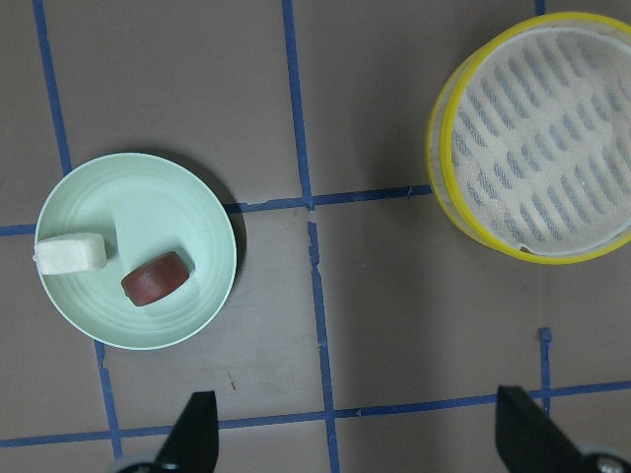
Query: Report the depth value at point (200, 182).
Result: Roughly 44.5cm.
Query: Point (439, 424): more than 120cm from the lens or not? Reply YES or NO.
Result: NO.
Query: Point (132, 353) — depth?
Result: Roughly 49.8cm.
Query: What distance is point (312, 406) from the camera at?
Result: Roughly 50.9cm.
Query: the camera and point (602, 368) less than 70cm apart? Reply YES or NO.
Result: YES.
